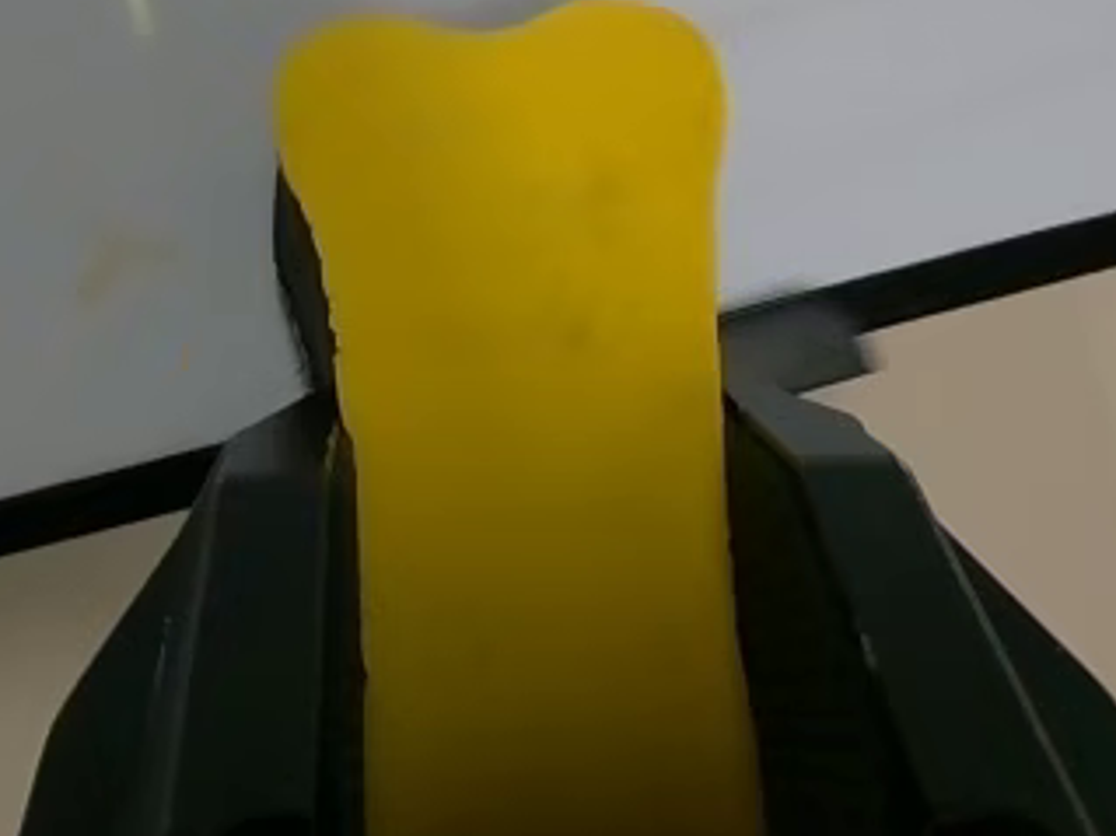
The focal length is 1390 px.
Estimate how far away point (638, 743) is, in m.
0.081
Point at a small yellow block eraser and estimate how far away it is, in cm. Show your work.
Position in the image: (502, 190)
Edge pixels: (359, 516), (722, 488)
Span in pixels = sqrt((722 - 359)^2 + (516 - 488)^2) = 364 px
Real span ≈ 2.2 cm
Distance from the camera = focal length * real span / span in pixels = 1390 * 2.2 / 364 = 8.4 cm
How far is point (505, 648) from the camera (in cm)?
8.1
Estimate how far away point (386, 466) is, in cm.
8.3
